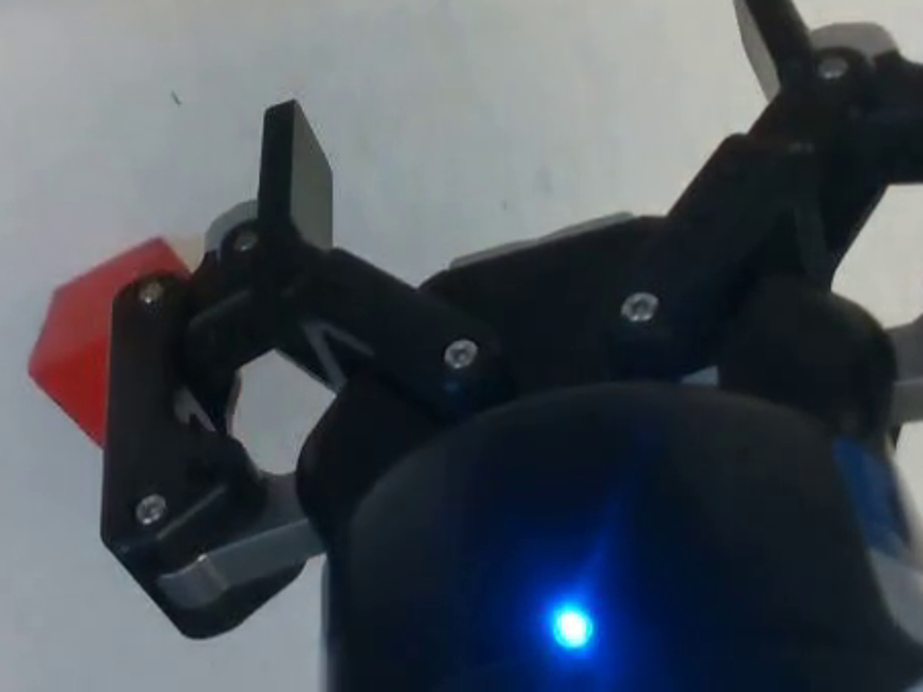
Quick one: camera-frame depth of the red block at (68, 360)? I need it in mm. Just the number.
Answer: 430
